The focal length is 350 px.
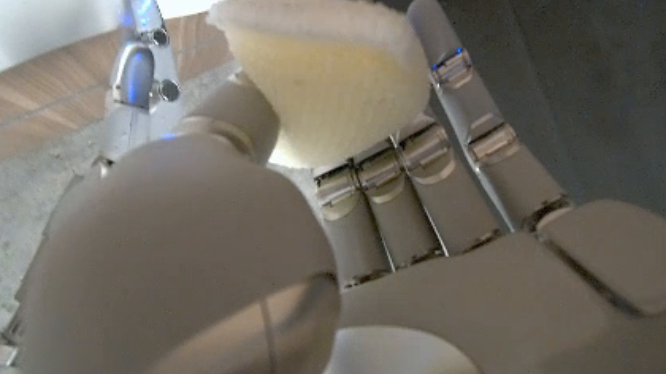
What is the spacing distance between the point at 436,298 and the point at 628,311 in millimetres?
30

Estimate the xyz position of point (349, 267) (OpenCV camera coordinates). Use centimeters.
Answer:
(0.6, 2.4, 11.8)

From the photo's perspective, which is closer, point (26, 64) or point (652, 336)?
point (652, 336)

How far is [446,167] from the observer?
0.113 m

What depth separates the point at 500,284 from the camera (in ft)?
0.201

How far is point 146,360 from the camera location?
0.044 m

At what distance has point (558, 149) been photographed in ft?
1.587

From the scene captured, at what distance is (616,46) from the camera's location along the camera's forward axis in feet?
1.153

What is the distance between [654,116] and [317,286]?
18.74 inches

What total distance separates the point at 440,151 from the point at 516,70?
1.480 ft

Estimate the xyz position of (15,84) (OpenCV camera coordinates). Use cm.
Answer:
(-28.4, -8.6, 35.6)

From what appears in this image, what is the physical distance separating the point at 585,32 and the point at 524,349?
0.454 metres

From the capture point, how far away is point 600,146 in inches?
16.72

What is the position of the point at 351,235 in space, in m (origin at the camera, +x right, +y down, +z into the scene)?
(0.007, 0.015, 0.122)

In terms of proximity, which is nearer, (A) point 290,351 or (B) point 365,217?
(A) point 290,351

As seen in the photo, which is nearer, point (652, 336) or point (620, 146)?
point (652, 336)

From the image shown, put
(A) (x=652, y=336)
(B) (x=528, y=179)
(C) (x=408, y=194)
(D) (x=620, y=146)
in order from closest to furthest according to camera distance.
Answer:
(A) (x=652, y=336), (B) (x=528, y=179), (C) (x=408, y=194), (D) (x=620, y=146)

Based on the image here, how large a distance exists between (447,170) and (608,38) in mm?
390

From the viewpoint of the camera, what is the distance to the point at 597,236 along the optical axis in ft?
0.196

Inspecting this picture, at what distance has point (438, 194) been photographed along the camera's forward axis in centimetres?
11.0

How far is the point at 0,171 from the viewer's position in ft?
1.871

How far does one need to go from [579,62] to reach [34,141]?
2.407 feet

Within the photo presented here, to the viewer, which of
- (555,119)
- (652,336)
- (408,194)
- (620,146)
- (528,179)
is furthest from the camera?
(555,119)
